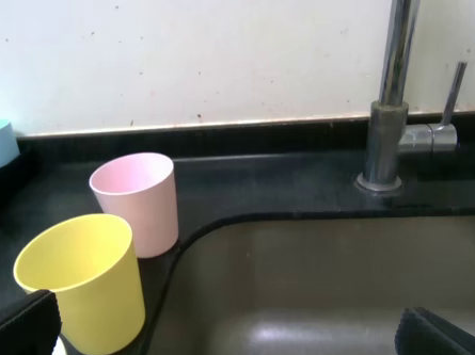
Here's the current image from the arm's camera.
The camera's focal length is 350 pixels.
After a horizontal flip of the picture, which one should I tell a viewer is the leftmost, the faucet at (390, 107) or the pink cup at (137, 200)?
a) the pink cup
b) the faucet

b)

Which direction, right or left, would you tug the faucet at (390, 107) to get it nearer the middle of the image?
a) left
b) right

a)

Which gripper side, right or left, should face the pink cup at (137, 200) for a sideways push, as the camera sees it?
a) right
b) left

b)

